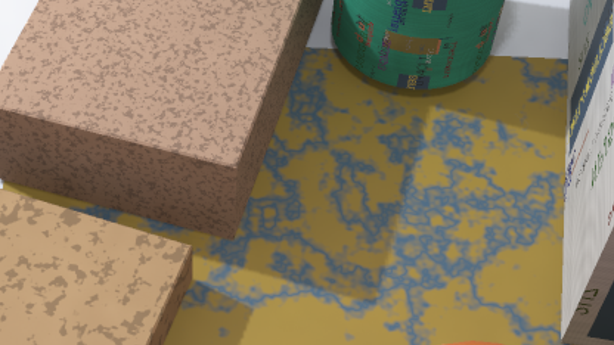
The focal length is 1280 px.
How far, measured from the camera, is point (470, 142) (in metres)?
0.522

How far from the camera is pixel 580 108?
0.504 m

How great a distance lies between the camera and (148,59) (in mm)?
476

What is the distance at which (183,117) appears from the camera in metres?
0.460

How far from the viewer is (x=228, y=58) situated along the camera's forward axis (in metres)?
0.480

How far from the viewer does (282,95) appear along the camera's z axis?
515 millimetres

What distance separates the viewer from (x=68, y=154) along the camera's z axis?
467 millimetres

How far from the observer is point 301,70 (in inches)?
21.27

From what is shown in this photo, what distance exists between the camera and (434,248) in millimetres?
488
